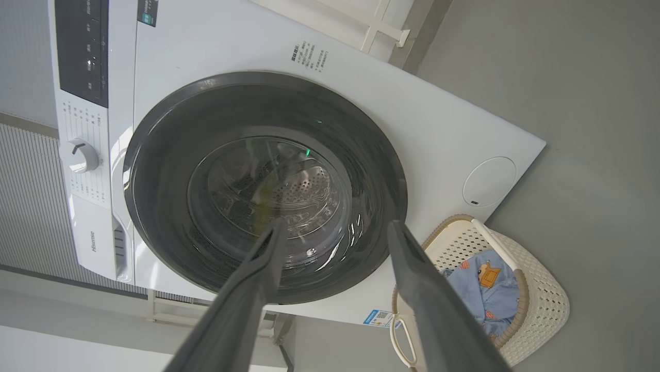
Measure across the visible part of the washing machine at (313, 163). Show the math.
True size: about 78.6 cm
Opposite edges: (58, 121), (505, 196)
Size in the image = sqrt((505 - 58)^2 + (196 - 121)^2) = 453 px
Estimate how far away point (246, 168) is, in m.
0.46
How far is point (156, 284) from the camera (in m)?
0.53
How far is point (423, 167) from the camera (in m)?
0.45
